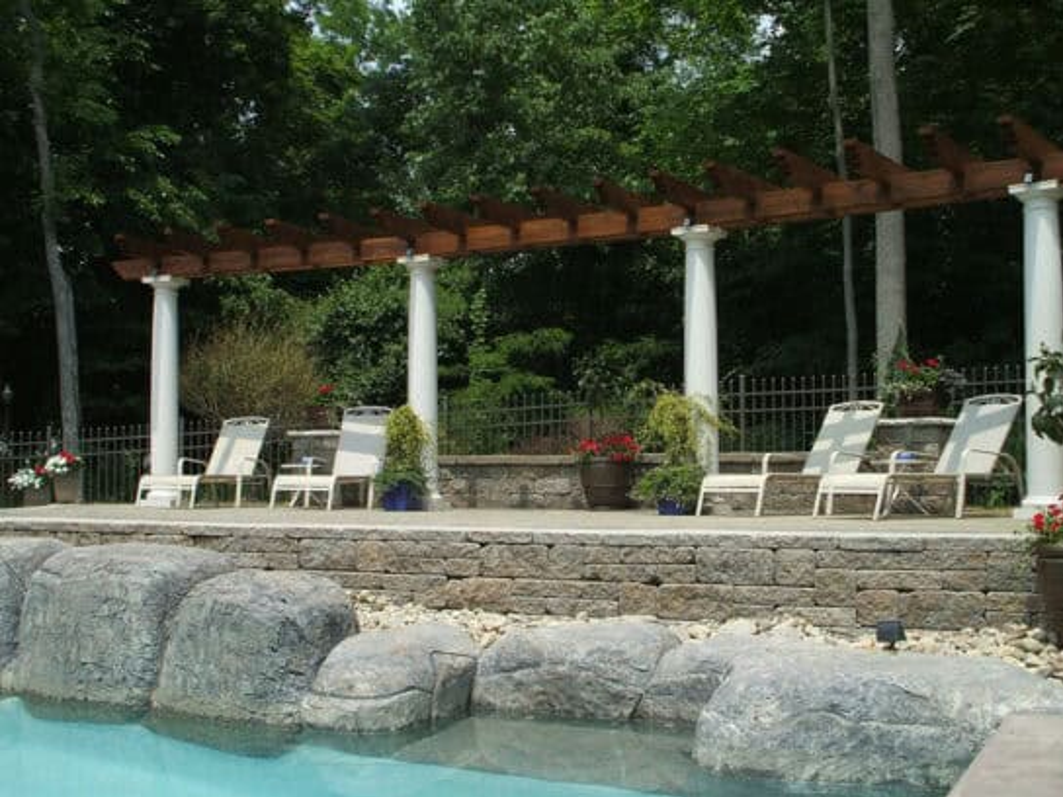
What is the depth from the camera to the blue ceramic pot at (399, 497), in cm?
1054.7
